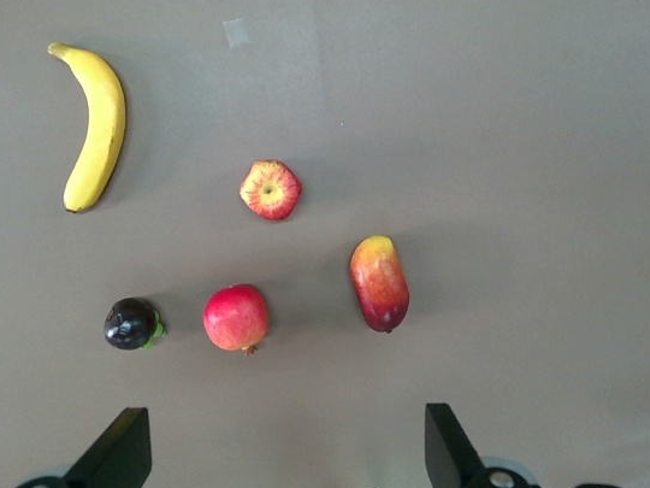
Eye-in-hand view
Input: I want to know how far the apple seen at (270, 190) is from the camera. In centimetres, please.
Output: 51.9 cm.
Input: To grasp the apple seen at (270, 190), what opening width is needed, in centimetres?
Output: I'd put it at 6.1 cm.
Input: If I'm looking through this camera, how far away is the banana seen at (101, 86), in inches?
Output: Roughly 20.4 in.
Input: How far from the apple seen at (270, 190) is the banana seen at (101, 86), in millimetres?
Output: roughly 223 mm
